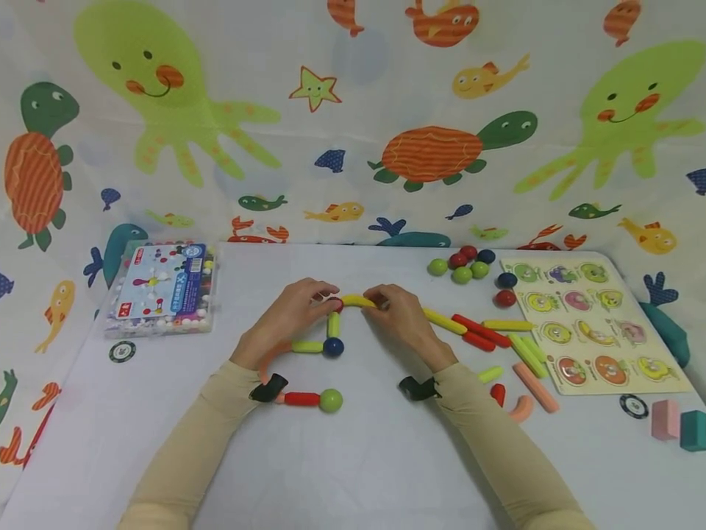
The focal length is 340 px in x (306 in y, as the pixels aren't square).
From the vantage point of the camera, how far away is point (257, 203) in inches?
23.81

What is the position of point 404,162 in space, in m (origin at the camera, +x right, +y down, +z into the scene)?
(0.079, -0.177, 0.544)

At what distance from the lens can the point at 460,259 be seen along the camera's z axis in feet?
2.321

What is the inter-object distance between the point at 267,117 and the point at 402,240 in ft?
1.277

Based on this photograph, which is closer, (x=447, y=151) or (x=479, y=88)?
(x=479, y=88)

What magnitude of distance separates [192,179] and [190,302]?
22.6cm

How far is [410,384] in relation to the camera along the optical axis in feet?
1.755

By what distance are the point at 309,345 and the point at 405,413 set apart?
0.603 ft

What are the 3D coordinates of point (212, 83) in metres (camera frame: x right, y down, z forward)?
(-0.173, -0.248, 0.412)

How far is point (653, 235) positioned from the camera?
686 millimetres

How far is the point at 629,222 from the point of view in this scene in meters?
0.705

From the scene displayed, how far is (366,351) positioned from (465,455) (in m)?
0.209

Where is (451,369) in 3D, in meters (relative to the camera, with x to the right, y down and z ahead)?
(0.134, 0.158, 0.482)

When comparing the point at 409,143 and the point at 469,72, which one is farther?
the point at 409,143

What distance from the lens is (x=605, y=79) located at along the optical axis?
0.452 m

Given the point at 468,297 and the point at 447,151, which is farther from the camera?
the point at 468,297

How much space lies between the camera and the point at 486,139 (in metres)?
0.516

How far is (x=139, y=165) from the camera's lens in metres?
0.519

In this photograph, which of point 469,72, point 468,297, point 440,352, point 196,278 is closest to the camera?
point 469,72

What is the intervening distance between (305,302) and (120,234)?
419 millimetres

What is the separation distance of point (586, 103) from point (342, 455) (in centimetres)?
62.2

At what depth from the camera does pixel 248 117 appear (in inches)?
17.86

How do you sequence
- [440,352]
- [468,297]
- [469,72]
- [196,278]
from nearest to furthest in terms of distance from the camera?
1. [469,72]
2. [440,352]
3. [196,278]
4. [468,297]
